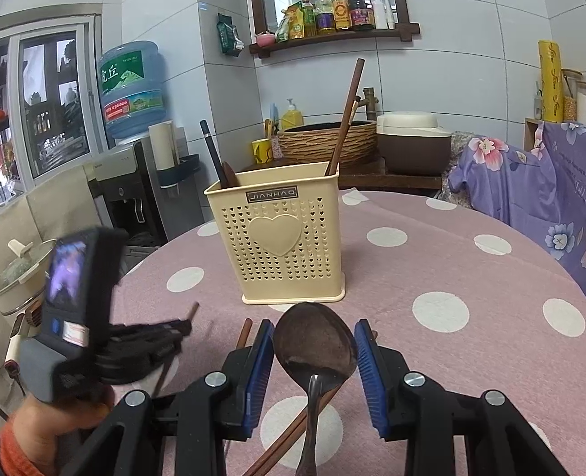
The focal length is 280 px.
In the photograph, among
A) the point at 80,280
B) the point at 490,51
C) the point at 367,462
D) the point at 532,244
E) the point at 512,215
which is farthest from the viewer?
the point at 490,51

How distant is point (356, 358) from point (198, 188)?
1.159 meters

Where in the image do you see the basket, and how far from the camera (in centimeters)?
(283,236), 29.3 centimeters

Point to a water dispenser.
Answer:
(135, 177)

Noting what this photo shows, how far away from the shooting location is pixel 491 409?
0.162 ft

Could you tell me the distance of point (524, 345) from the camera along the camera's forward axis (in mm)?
196

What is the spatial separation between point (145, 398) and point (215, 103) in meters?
1.106

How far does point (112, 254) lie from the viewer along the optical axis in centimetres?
15.3

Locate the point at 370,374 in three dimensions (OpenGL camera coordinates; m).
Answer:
(0.026, -0.046, -0.083)

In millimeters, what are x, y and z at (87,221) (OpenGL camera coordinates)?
(-864, 86, -925)

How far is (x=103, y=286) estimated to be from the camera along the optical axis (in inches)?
5.62

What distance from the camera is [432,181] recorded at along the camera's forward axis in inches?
29.01

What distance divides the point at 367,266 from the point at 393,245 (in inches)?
2.87

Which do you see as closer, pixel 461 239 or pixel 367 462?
pixel 367 462

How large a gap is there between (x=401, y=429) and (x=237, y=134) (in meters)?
1.209

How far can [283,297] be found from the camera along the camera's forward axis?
33.8cm

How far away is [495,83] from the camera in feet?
2.713

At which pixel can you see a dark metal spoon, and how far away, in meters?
(315, 344), 0.102 meters

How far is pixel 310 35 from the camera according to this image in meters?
0.967

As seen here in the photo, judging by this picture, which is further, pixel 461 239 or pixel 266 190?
pixel 461 239
